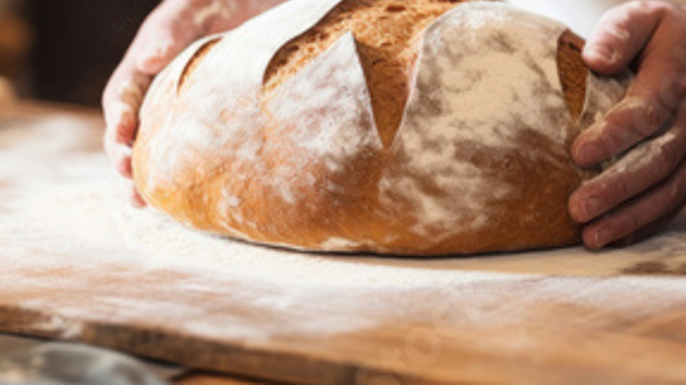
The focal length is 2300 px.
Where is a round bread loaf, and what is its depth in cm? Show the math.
Location: (374, 125)
Edge pixels: (139, 135), (622, 92)
Span in the image = √((622 - 139)² + (135 - 92)²) = 485 px
Real span ≈ 28.0 cm
Distance from the camera = focal length · real span / span in the image = 2300 · 28.0 / 485 = 132.8 cm
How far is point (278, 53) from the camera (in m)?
1.355
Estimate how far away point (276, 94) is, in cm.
133.5
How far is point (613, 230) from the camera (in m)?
1.324
